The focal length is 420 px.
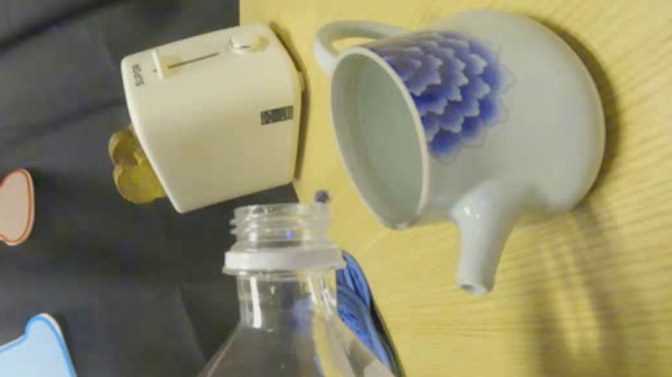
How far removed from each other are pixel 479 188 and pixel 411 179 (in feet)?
0.114

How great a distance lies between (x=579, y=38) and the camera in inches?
4.47

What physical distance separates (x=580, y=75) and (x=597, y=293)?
0.095m

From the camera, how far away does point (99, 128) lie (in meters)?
0.580

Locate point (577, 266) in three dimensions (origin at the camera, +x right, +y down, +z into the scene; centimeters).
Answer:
(10.1, 3.0, 14.8)

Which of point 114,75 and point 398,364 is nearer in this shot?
point 398,364

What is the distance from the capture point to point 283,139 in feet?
1.452

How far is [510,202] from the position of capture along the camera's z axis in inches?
4.41

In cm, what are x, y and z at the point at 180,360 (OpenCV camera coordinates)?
(-20.0, 24.8, 46.3)

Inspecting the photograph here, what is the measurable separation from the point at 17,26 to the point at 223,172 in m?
0.504

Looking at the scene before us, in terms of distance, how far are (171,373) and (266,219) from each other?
1.552 ft

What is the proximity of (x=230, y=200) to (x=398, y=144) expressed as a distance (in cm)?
46.2

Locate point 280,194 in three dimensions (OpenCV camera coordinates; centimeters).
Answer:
(-8.0, 1.0, 60.1)

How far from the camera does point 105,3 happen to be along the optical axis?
22.02 inches

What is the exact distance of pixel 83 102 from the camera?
59.6 centimetres

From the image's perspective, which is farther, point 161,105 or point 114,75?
point 114,75

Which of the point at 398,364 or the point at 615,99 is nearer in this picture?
the point at 615,99

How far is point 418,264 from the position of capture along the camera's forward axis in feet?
0.988

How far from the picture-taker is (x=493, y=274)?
0.108 metres

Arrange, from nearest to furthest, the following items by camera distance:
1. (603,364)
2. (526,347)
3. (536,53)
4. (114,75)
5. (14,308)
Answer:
(536,53)
(603,364)
(526,347)
(14,308)
(114,75)

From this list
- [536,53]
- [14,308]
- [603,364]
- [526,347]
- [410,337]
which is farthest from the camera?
[14,308]

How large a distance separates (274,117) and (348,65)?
0.275m

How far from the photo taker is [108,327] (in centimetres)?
46.0
